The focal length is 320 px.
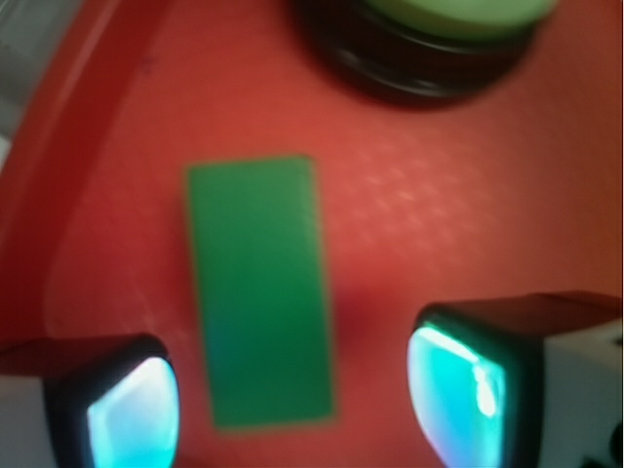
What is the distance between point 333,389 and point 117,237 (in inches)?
3.05

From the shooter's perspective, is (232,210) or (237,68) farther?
(237,68)

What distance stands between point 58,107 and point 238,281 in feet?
0.247

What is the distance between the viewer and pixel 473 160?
102 millimetres

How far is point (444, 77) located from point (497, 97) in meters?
0.029

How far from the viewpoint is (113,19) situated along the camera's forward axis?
0.091m

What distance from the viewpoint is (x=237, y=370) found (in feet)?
0.231

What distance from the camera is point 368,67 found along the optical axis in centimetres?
9.2

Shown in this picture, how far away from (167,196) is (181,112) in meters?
0.027

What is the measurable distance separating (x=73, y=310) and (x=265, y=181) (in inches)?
3.00

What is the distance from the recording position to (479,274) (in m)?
0.101

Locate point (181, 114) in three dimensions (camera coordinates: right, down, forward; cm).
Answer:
(-3.6, -3.9, 10.0)

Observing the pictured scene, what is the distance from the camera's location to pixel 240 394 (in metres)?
0.070

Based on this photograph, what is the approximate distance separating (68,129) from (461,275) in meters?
0.128

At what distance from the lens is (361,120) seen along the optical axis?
0.332 ft

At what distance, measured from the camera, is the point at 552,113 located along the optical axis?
103 mm

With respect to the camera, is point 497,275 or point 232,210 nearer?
point 232,210

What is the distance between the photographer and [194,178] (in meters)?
0.072

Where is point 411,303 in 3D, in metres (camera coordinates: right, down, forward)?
(0.036, 0.020, 0.100)

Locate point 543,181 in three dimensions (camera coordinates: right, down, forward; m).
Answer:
(0.083, -0.019, 0.103)
